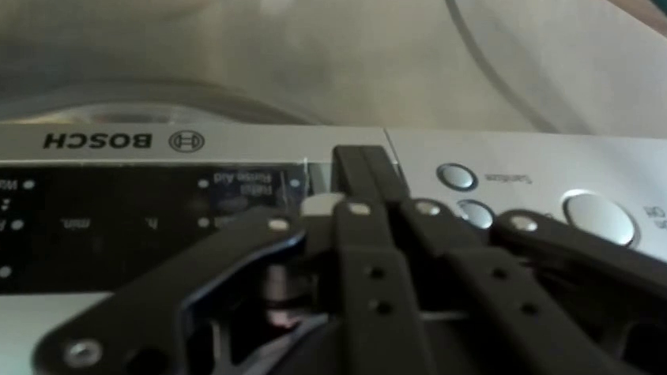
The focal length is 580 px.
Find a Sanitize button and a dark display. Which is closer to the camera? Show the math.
Sanitize button: at (456, 176), depth ≈ 18.9 cm
Dark display: at (89, 238), depth ≈ 16.1 cm
Compare the depths: 16.1 < 18.9
Closer to the camera: dark display
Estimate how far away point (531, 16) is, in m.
0.357
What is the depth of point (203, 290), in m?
0.100
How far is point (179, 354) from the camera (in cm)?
9.0
